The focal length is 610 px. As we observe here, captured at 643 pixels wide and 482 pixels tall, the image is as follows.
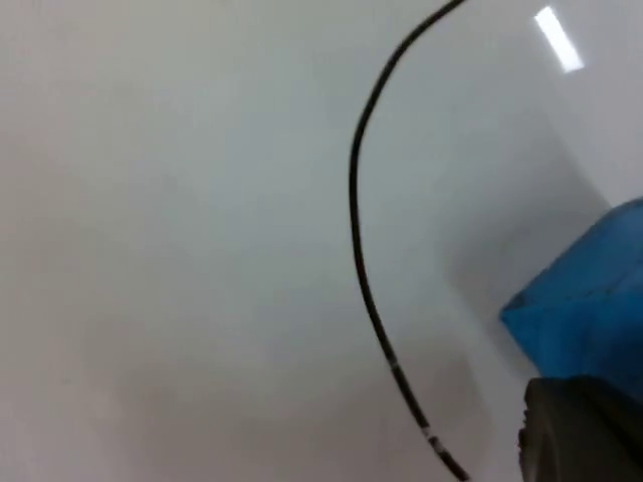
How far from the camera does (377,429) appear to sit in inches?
5.34

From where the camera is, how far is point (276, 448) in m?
0.128

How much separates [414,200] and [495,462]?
64mm

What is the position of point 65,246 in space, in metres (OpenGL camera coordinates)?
(-0.052, 0.001, -0.124)

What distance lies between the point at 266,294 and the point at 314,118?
0.144 feet

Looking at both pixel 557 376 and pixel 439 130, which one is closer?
pixel 557 376

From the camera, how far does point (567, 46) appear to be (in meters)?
0.175

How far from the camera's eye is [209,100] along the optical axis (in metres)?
0.139

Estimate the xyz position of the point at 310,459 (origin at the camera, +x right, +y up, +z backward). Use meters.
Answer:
(-0.003, -0.044, -0.130)

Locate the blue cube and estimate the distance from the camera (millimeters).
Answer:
[592,293], 123 millimeters

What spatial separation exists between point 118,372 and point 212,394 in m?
0.019

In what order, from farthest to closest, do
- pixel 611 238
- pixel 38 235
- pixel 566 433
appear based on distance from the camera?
1. pixel 611 238
2. pixel 38 235
3. pixel 566 433

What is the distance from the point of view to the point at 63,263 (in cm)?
12.3

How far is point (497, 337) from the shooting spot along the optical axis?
5.87 inches

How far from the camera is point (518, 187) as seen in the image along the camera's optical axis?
0.160 m

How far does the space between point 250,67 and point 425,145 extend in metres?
0.047

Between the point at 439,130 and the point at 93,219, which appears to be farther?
the point at 439,130

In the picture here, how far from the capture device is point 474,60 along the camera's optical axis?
0.165 metres
